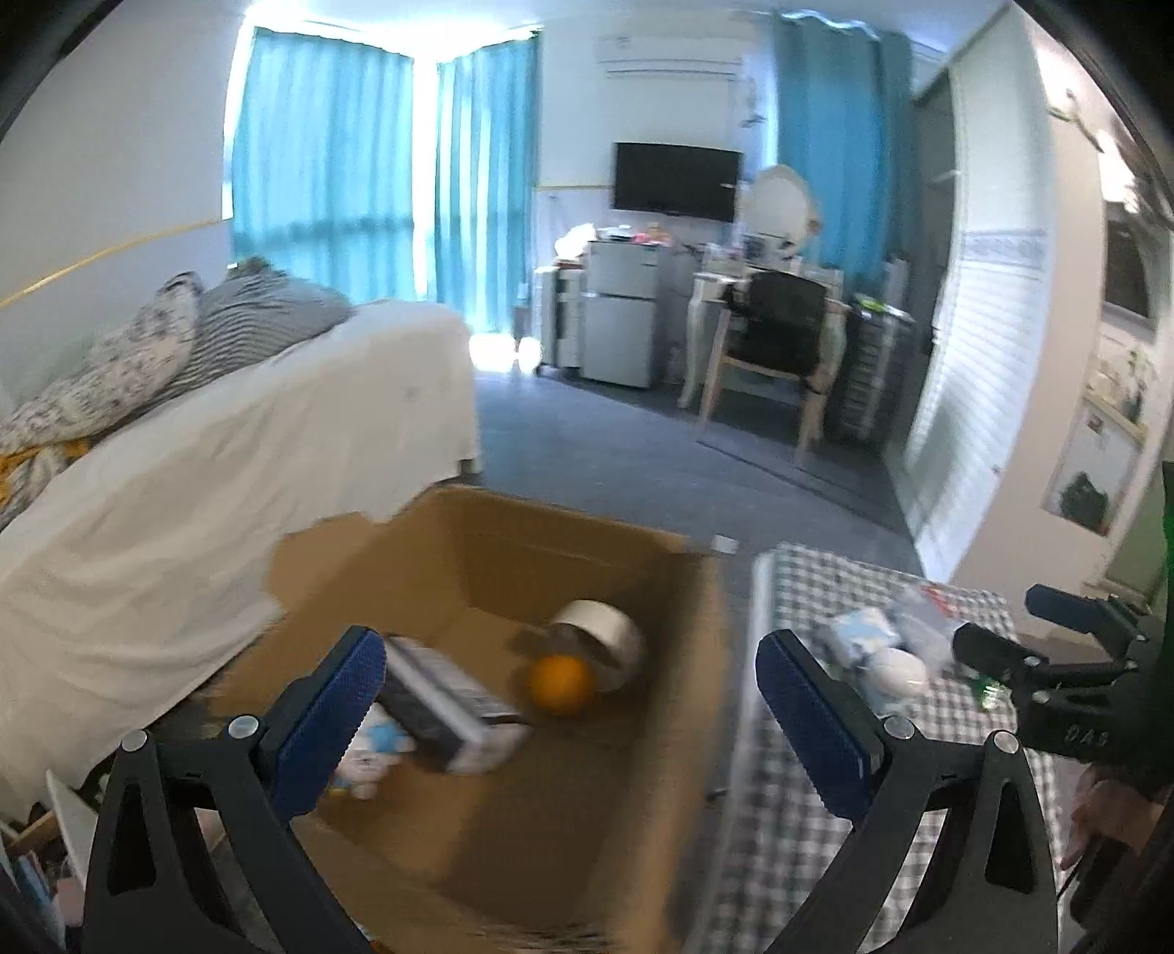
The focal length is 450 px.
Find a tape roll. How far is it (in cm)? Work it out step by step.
Location: (593, 630)
Opposite edges: (583, 658), (622, 613)
Apparent size = sqrt((622 - 583)^2 + (658 - 613)^2) = 60 px
Real size ≈ 4.9 cm
Depth = focal length * real size / apparent size = 450 * 4.9 / 60 = 36.8 cm
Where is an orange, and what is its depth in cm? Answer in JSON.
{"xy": [560, 684], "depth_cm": 33.9}
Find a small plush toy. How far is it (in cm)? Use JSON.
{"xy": [376, 746], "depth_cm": 28.3}
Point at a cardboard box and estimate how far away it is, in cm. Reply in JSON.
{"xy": [564, 846], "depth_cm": 25.7}
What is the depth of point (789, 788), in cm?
25.2
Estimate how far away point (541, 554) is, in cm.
38.6
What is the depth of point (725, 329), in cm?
162.2
